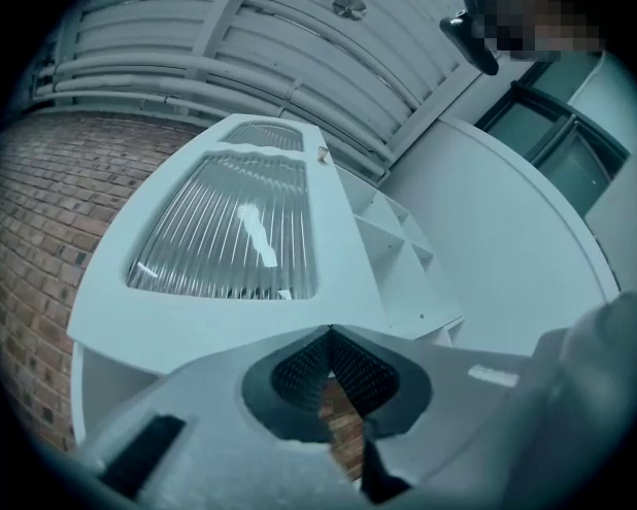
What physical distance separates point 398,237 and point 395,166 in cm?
130.6

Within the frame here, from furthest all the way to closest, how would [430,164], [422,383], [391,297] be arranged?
[430,164] → [391,297] → [422,383]

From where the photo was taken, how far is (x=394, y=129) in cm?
124.2

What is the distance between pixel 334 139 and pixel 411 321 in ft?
4.06

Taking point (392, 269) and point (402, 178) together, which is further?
point (402, 178)

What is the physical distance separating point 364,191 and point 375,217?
14.5cm

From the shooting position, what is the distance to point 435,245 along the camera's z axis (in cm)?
93.2

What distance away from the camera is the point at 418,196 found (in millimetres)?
1106

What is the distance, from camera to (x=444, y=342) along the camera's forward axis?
0.35m

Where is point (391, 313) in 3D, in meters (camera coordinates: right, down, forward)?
(0.268, 0.220, 0.525)

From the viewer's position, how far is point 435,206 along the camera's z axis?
973 mm

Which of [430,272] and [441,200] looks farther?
[441,200]

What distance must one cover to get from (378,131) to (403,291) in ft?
5.32

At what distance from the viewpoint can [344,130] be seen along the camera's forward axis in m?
0.95

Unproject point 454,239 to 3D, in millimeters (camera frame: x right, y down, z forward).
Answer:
(895, -100, 825)

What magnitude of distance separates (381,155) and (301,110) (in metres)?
0.73

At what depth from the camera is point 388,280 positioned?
0.57 meters

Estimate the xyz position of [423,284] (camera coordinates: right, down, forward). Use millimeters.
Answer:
(349, 102, 455)

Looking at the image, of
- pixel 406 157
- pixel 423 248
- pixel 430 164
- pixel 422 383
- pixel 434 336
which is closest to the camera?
pixel 422 383

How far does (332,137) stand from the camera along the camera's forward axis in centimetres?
98.7

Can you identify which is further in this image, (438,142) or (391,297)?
(438,142)

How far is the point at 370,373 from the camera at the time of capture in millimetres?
67

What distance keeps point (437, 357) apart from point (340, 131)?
139.5 cm
